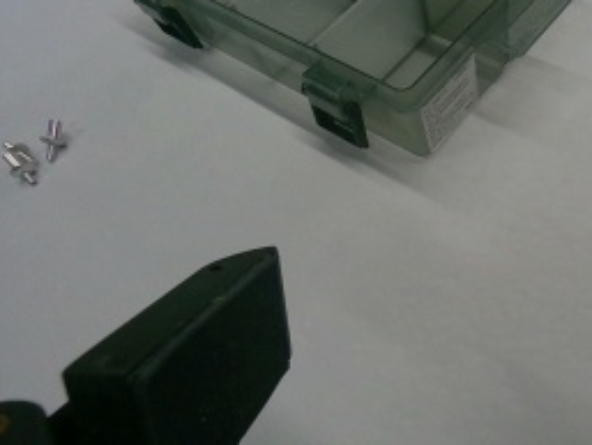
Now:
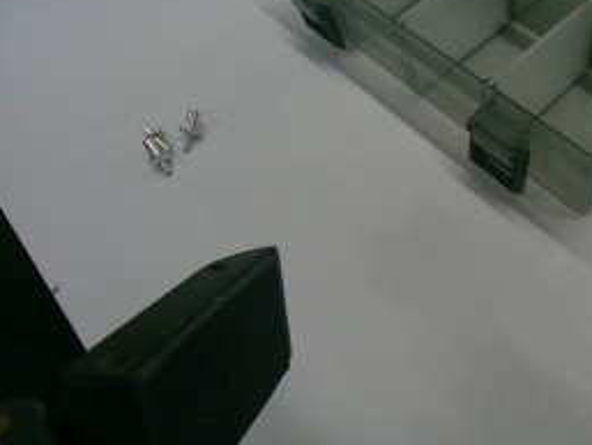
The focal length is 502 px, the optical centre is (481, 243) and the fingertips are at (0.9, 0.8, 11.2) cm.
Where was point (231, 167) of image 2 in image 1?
[97, 168]
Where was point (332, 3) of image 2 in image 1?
[176, 3]
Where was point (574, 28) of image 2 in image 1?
out of view
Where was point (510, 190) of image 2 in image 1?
[356, 146]
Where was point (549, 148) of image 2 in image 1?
[381, 101]
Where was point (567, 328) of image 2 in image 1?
[416, 257]
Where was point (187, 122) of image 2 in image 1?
[49, 132]
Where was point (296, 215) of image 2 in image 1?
[164, 203]
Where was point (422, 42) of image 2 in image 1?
[254, 22]
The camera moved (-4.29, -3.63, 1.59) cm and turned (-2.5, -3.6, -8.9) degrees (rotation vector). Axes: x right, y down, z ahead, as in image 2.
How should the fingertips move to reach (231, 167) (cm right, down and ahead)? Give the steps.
Same point in image 1: (97, 168)
Lens distortion: small
Corrected for the turn = (97, 168) rotated by (2.5, 3.6, 8.9) degrees = (158, 95)
Parallax in x = 158 - 231 = -73 px
Pixels from centre = 158 - 481 = -323 px
Depth = (focal length * move right - pixels from centre * move ahead) / parallax = (502 * (-4.29) - (-323) * 1.59) / (-73) = (-2153.58 - (-513.57)) / (-73) = -1640.01 / (-73) = 22.5 cm
Right of the camera = (x - centre x) * depth / focal length = (231 - 481) * 22.5 / 502 = -11.2 cm
Down from the camera = (y - centre y) * depth / focal length = (167 - 243) * 22.5 / 502 = -3.4 cm
Offset = (right, down, depth) - fingertips = (-11.2, -3.4, 22.5) - (0.9, 0.8, 11.2) = (-12.1, -4.2, 11.3) cm
Between the fingers? no
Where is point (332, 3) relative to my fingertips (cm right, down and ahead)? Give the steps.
Same point in image 1: (176, 3)
Lens distortion: small
Corrected for the turn = (176, 3) rotated by (2.5, 3.6, 8.9) degrees = (252, -58)
Parallax in x = 252 - 332 = -80 px
Pixels from centre = 252 - 481 = -229 px
Depth = (focal length * move right - pixels from centre * move ahead) / parallax = (502 * (-4.29) - (-229) * 1.59) / (-80) = (-2153.58 - (-364.11)) / (-80) = -1789.47 / (-80) = 22.4 cm
Right of the camera = (x - centre x) * depth / focal length = (332 - 481) * 22.4 / 502 = -6.6 cm
Down from the camera = (y - centre y) * depth / focal length = (3 - 243) * 22.4 / 502 = -10.7 cm
Offset = (right, down, depth) - fingertips = (-6.6, -10.7, 22.4) - (0.9, 0.8, 11.2) = (-7.5, -11.5, 11.2) cm
Between the fingers? no
